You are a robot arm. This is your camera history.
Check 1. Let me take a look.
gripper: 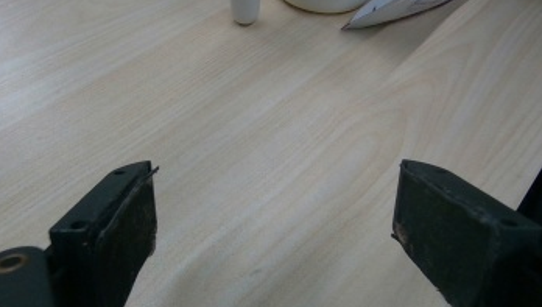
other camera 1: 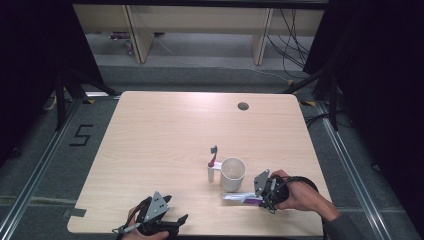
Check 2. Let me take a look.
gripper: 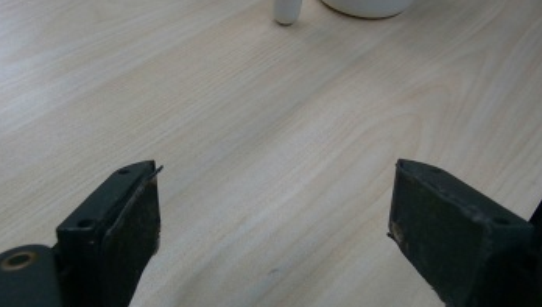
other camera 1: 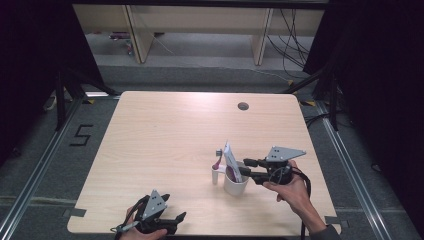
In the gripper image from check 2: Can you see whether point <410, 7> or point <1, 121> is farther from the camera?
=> Point <410, 7>
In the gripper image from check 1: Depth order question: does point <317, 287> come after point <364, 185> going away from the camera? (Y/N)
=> N
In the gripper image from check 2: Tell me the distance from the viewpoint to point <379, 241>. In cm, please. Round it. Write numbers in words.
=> Fourteen centimetres
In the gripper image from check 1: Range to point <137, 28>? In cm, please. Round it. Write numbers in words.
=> Twenty centimetres
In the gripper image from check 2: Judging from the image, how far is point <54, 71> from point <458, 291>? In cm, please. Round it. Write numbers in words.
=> Twenty-one centimetres
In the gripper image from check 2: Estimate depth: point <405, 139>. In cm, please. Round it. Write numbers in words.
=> Seventeen centimetres
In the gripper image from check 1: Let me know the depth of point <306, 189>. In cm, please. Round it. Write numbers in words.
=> Fifteen centimetres
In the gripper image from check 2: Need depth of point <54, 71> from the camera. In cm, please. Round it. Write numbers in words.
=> Eighteen centimetres
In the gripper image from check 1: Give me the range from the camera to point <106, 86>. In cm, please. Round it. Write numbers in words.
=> Seventeen centimetres
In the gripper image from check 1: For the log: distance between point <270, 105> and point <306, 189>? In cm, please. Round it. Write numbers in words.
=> Five centimetres
